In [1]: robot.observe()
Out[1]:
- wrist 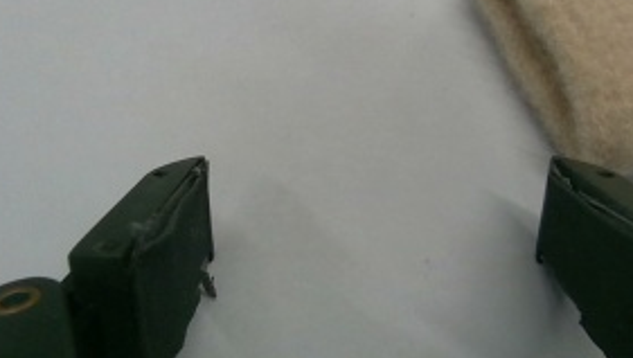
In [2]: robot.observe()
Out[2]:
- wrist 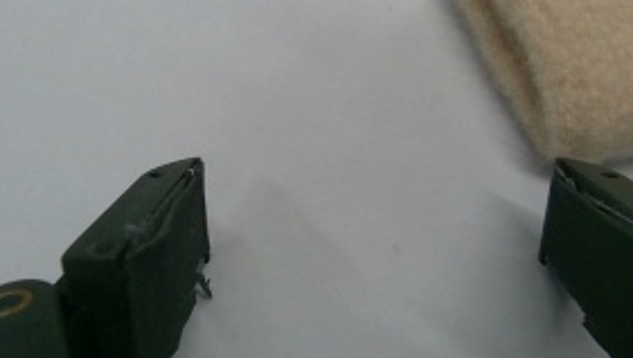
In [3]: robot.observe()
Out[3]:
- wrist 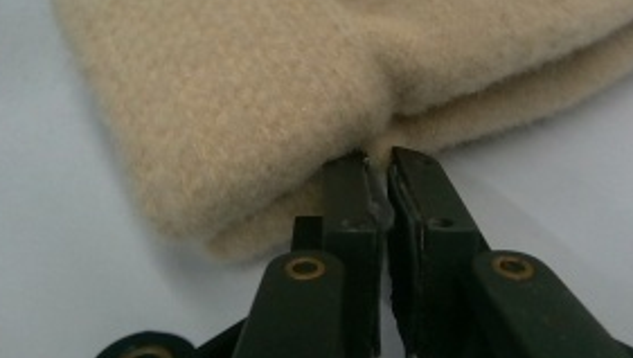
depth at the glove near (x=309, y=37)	4 inches.
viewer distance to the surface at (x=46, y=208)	5 inches.
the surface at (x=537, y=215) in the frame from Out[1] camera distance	4 inches.
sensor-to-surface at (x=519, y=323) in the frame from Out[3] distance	2 inches.
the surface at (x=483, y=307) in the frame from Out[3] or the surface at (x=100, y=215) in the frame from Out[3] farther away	The surface at (x=100, y=215) in the frame from Out[3].
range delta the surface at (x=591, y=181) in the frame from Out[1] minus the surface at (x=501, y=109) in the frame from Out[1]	-2 inches.
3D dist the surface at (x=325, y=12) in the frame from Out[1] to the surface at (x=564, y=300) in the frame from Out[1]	4 inches.
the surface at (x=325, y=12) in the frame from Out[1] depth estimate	5 inches.
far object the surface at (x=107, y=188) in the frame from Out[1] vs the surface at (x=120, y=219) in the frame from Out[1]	The surface at (x=107, y=188) in the frame from Out[1].
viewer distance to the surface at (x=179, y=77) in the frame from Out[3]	4 inches.
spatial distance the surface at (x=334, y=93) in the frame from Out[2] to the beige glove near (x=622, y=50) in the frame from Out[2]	3 inches.
